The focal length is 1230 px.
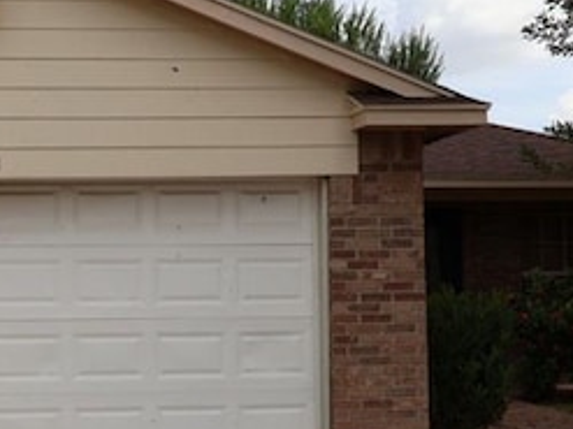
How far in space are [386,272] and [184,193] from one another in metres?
1.73

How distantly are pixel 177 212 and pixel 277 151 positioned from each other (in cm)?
93

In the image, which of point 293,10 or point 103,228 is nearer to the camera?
point 103,228

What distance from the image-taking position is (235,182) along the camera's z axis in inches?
391

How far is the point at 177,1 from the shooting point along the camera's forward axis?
9550mm

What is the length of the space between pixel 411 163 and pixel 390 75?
0.74 m

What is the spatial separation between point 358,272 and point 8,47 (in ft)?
10.8

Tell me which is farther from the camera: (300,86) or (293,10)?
(293,10)

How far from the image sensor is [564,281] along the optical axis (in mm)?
16644

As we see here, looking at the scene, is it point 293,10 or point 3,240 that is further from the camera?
point 293,10

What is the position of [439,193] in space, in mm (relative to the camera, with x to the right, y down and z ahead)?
(1904, -259, 15905)

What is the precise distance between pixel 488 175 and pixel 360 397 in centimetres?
647

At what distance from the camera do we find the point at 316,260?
10.0 m

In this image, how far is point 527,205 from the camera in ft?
54.9

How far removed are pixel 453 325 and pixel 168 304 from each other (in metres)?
2.56

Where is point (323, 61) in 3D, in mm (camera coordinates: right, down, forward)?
(281, -1198, 9802)

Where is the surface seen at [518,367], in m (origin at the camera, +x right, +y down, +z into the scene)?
(2.84, 1.90, 15.68)

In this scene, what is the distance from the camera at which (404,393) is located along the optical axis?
9.97 meters

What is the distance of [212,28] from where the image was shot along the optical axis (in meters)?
9.79

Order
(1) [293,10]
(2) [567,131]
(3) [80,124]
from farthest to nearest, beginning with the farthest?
(1) [293,10]
(2) [567,131]
(3) [80,124]

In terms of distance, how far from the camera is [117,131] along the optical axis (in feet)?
31.5

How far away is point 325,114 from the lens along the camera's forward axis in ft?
32.7

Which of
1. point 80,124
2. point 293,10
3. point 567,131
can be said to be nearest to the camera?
point 80,124
